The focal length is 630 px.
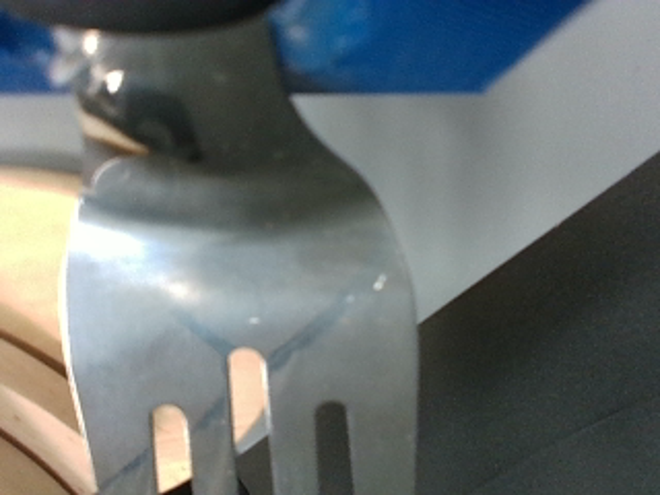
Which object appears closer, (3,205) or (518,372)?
(3,205)

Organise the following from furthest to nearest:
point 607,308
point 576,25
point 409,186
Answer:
point 607,308
point 409,186
point 576,25

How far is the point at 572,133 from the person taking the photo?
0.153 m

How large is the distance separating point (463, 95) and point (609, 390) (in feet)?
0.689

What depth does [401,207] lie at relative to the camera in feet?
0.535

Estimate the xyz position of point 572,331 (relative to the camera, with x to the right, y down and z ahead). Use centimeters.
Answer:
(12.1, 4.5, 33.0)

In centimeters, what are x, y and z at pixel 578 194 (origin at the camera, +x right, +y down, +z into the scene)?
(6.2, -1.3, 16.4)

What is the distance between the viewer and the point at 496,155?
0.511 feet

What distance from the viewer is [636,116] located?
0.497ft

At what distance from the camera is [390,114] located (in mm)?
148

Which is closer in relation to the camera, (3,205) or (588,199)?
(3,205)

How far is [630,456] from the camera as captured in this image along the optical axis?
0.910ft

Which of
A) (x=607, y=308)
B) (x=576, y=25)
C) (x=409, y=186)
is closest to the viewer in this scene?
(x=576, y=25)

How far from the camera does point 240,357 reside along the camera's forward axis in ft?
0.563

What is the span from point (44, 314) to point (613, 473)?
0.794ft

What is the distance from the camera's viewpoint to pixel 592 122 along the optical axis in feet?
0.499

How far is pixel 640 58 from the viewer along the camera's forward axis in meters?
0.143

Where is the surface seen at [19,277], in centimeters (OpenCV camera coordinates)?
(-7.7, 0.8, 15.2)

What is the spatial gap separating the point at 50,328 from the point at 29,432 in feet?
0.084

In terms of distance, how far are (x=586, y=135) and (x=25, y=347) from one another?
0.150 metres

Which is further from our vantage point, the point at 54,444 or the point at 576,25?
the point at 54,444

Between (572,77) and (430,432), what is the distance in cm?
26.0
